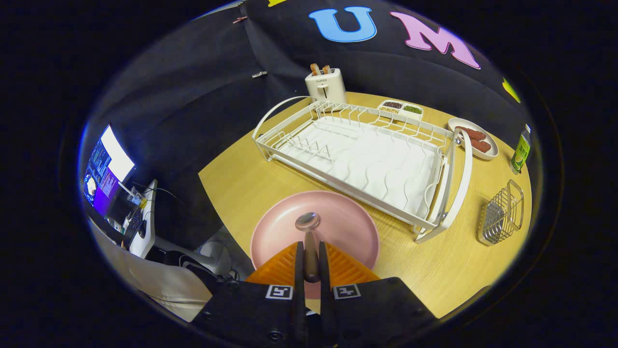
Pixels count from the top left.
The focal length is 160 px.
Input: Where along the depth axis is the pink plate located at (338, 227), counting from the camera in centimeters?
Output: It's about 21.9 cm away.
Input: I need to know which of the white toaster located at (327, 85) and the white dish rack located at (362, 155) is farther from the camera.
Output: That would be the white toaster.
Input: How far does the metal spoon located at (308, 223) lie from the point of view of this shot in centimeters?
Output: About 22.3 cm.
